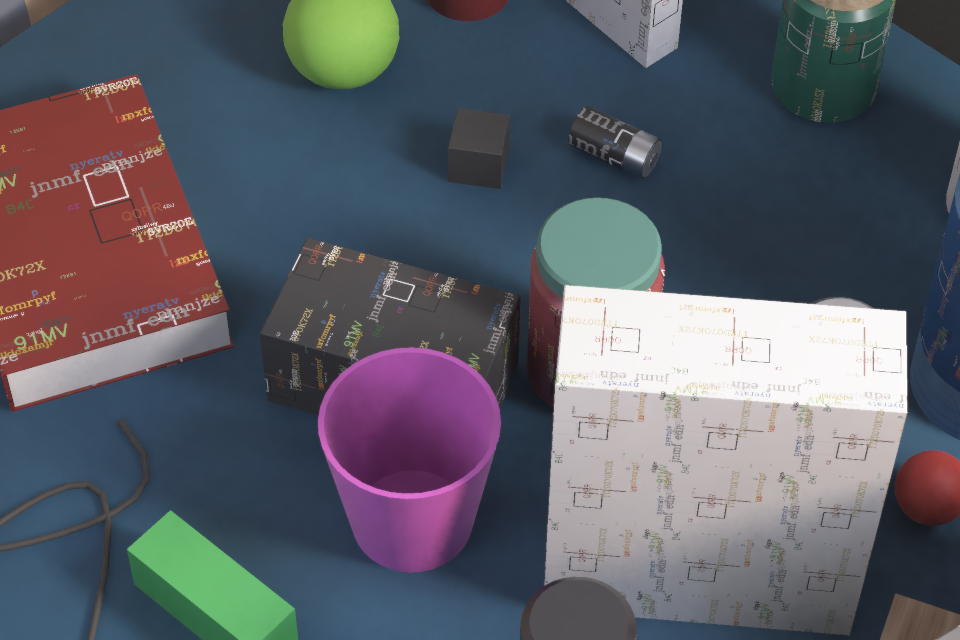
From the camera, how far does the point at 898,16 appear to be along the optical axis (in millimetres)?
1813

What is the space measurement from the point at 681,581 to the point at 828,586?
74 millimetres

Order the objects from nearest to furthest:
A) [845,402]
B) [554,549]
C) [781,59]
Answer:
[845,402] → [554,549] → [781,59]

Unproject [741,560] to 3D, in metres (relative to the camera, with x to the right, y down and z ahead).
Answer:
(0.130, 0.119, 1.212)

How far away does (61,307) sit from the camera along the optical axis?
134.1 cm

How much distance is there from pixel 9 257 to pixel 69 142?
0.088 meters

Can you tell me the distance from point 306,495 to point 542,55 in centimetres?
34.7

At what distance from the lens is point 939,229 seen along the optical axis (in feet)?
4.668

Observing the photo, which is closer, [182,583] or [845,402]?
[845,402]

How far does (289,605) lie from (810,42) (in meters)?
0.459

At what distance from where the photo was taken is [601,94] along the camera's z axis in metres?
1.484

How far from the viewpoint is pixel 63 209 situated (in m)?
1.382

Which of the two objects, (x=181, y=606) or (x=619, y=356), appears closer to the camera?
(x=619, y=356)

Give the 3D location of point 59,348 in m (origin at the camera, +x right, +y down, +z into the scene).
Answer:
(-0.228, 0.015, 1.324)

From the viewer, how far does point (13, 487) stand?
1312 millimetres

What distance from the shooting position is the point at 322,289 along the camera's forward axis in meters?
1.313

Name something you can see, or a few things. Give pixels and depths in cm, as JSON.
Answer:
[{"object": "cup", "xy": [408, 449], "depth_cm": 130.4}, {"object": "ball", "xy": [929, 487], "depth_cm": 127.3}]

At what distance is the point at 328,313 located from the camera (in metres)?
1.303
